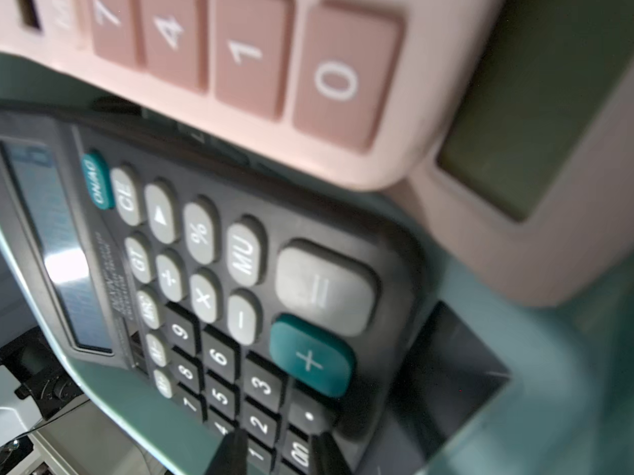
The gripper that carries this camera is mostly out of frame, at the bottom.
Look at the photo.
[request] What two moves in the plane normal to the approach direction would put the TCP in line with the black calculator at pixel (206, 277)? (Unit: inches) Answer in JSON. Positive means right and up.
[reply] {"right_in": -0.9, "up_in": 1.5}
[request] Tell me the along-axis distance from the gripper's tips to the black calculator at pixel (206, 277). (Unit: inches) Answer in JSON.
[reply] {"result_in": 1.0}
